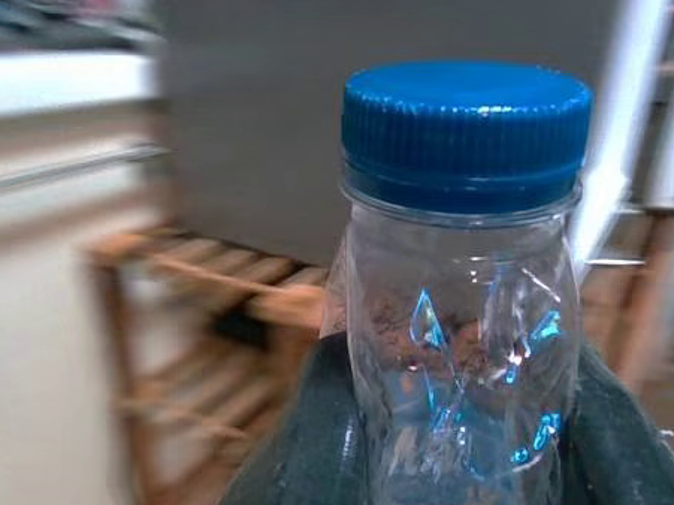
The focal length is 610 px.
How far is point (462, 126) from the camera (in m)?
0.06
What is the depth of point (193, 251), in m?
0.60
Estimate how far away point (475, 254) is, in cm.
7.0
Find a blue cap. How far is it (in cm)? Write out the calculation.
Pixel: (455, 138)
Edges: (342, 138), (586, 138)
Size in the image = 586 - 342 = 244 px
Real size ≈ 2.7 cm
Depth = focal length * real size / size in the image = 610 * 2.7 / 244 = 6.8 cm
